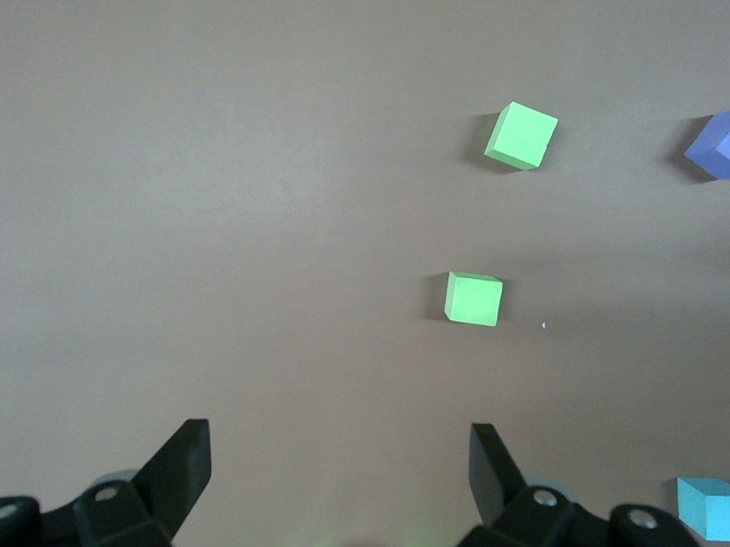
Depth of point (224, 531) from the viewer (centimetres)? 71.2
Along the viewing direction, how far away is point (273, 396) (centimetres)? 67.1
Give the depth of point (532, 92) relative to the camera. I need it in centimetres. 58.6
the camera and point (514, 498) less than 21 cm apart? yep
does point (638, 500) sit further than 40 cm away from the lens yep
